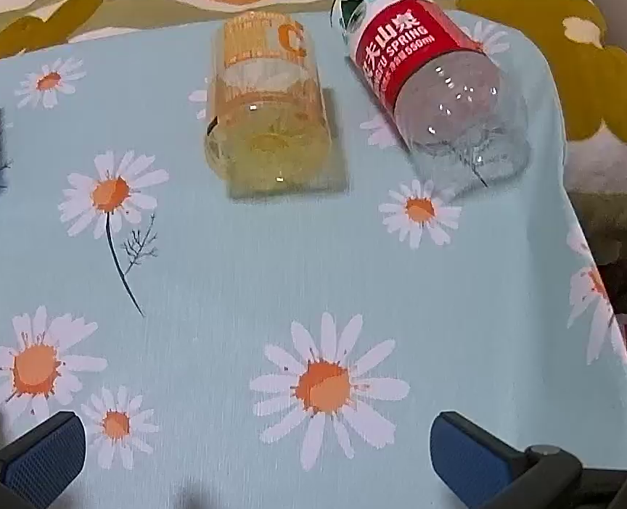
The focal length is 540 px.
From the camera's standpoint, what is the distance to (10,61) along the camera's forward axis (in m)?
0.359

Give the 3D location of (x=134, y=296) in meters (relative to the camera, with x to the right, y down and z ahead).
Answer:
(-0.084, 0.019, 0.245)

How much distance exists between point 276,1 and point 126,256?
1.798 feet

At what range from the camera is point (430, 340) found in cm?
23.0

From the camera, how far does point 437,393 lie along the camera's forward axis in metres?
0.217

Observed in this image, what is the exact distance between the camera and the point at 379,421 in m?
0.212

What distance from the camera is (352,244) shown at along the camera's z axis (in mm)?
257

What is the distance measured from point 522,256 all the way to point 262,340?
0.128m

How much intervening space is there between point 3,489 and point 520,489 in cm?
8.1

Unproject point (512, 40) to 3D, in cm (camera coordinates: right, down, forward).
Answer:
(13.1, -13.8, 31.5)

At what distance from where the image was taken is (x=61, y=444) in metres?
0.107

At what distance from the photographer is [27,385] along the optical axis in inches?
8.74

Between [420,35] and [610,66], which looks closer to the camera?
[420,35]

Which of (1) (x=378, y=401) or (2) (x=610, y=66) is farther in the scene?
(2) (x=610, y=66)

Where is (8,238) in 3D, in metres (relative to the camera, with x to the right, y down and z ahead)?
(-0.168, -0.012, 0.267)

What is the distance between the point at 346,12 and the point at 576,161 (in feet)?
0.808

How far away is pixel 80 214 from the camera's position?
272 mm

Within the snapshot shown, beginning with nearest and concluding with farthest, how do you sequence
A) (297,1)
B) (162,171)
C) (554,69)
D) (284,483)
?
(284,483)
(162,171)
(554,69)
(297,1)

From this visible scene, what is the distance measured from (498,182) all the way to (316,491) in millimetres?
178

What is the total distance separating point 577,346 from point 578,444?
0.119 feet

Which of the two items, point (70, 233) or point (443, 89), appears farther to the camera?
point (70, 233)

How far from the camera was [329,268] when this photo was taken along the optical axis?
25.0 cm

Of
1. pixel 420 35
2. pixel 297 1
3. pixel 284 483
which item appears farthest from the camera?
pixel 297 1
